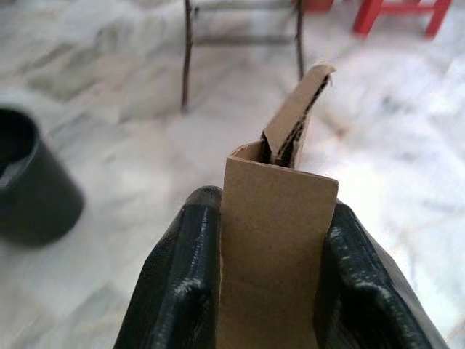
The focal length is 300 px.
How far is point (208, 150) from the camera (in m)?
0.933
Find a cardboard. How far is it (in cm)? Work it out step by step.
Position in the image: (277, 206)
Edge pixels: (222, 204), (333, 208)
Size in the image = sqrt((333 - 222)**2 + (208 - 204)**2) = 111 px
True size ~ 2.7 cm
Depth = focal length * true size / size in the image = 300 * 2.7 / 111 = 7.3 cm
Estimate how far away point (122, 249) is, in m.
0.812
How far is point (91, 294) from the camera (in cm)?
78.2
